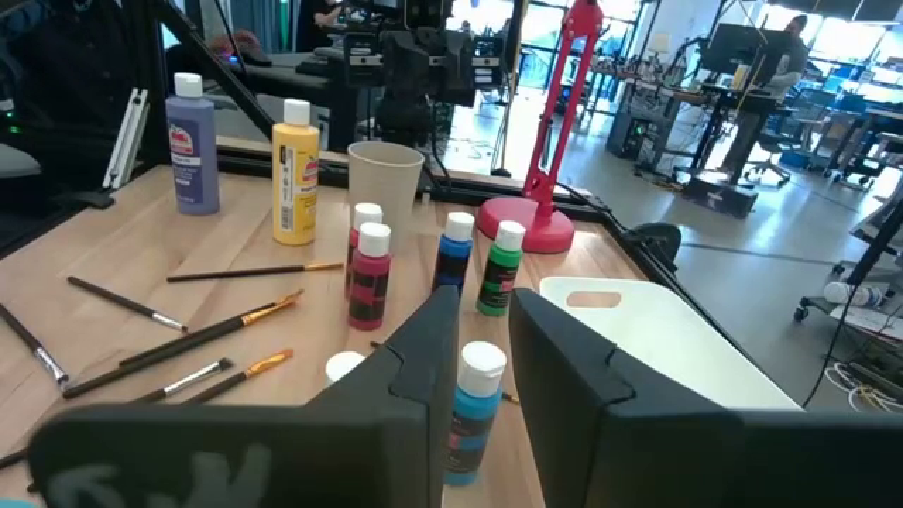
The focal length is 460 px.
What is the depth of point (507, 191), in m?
0.81
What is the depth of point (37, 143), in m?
0.67
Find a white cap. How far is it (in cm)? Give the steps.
Pixel: (484, 360)
Edge pixels: (477, 395), (486, 342)
Size in the image = √((486 - 477)² + (395 - 342)²) = 54 px
Real size ≈ 3.1 cm
Distance = focal length · real size / size in the image = 460 · 3.1 / 54 = 26.4 cm
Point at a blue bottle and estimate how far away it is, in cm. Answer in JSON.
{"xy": [477, 394], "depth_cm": 26.8}
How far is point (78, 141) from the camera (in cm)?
67.7
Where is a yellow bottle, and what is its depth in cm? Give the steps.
Pixel: (297, 134)
Edge pixels: (295, 100), (295, 244)
Size in the image = 244 - 100 = 144 px
Real size ≈ 16.3 cm
Distance = focal length · real size / size in the image = 460 · 16.3 / 144 = 52.1 cm
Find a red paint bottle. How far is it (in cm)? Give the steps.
Pixel: (371, 260)
Edge pixels: (352, 275), (387, 277)
Size in the image = √((387 - 352)² + (277 - 275)²) = 35 px
Real size ≈ 3.1 cm
Distance = focal length · real size / size in the image = 460 · 3.1 / 35 = 40.7 cm
